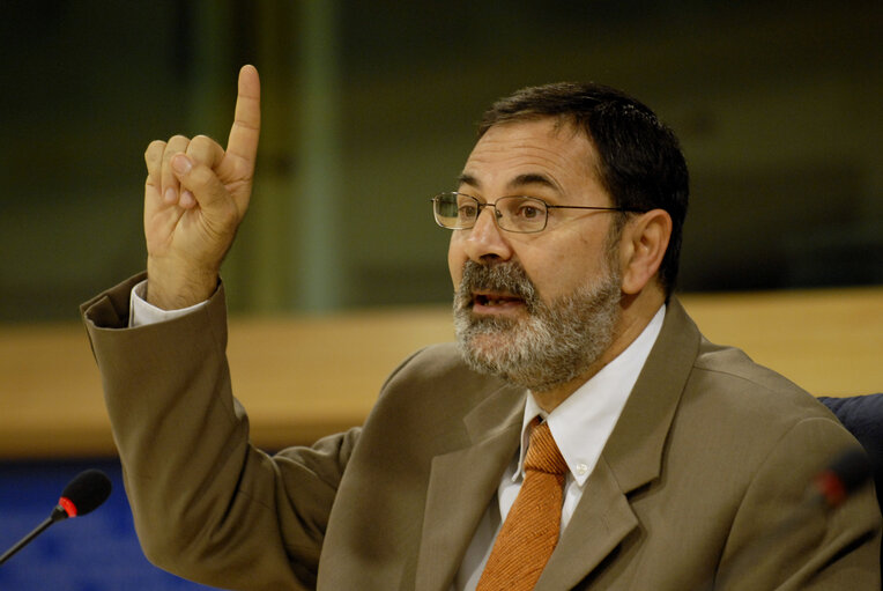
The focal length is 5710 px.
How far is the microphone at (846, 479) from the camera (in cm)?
405.2
